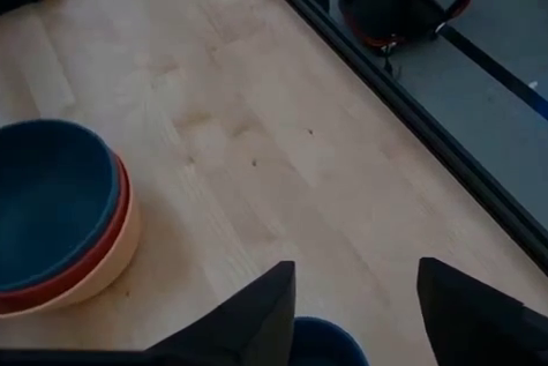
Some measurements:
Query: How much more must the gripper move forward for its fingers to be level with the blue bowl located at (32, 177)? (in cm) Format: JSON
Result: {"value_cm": 22.0}
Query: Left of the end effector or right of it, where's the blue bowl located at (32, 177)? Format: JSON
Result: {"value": "left"}
